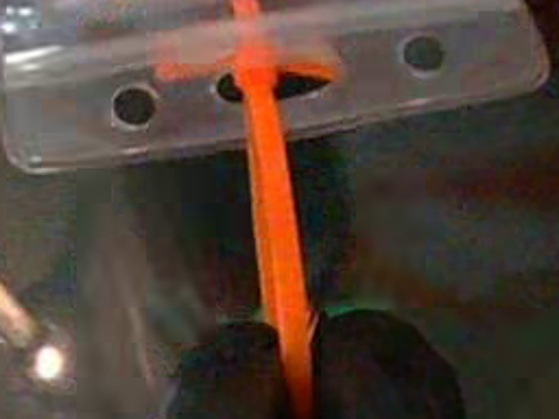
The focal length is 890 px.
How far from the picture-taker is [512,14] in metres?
0.139

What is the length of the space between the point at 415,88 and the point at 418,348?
0.177 ft

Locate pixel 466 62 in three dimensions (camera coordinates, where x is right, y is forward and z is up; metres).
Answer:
(0.027, 0.134, 0.021)

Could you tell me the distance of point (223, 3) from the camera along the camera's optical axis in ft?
0.459

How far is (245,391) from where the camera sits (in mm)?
75

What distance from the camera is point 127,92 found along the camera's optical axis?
0.132 metres

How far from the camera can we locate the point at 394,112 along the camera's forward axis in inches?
5.20

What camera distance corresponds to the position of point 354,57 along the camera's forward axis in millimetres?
131

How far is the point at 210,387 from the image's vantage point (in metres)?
0.077

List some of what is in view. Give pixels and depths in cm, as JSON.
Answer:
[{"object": "badge holder", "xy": [252, 1], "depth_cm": 14.0}]

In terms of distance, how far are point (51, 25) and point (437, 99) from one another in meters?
0.060

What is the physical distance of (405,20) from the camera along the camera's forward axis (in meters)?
0.134

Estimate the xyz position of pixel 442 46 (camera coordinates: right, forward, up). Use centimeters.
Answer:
(2.4, 13.4, 2.4)
